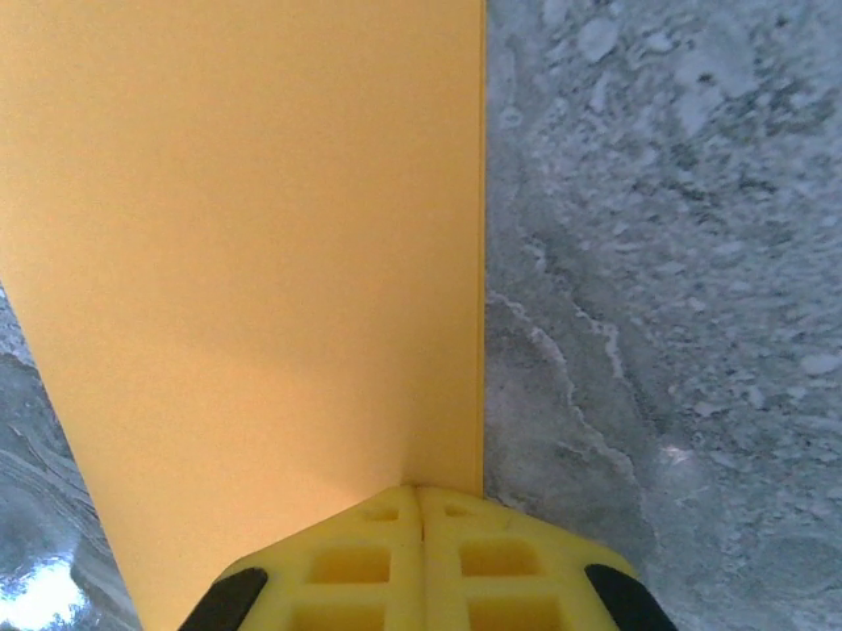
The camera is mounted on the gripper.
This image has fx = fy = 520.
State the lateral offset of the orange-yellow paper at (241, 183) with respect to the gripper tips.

About 0.027 metres to the left, I think.

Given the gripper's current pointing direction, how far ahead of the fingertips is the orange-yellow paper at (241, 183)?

Roughly 0.007 metres.

